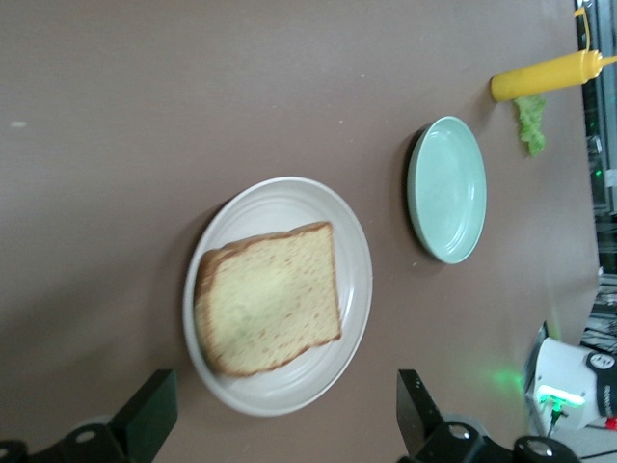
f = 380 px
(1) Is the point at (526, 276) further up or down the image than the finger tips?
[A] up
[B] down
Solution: [A] up
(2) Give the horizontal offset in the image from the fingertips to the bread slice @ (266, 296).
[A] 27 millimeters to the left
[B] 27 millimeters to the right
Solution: [A] 27 millimeters to the left
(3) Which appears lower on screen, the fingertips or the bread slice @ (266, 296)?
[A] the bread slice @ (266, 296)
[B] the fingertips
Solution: [B] the fingertips
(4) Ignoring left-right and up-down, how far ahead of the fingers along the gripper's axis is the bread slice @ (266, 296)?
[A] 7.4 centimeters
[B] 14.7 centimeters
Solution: [B] 14.7 centimeters
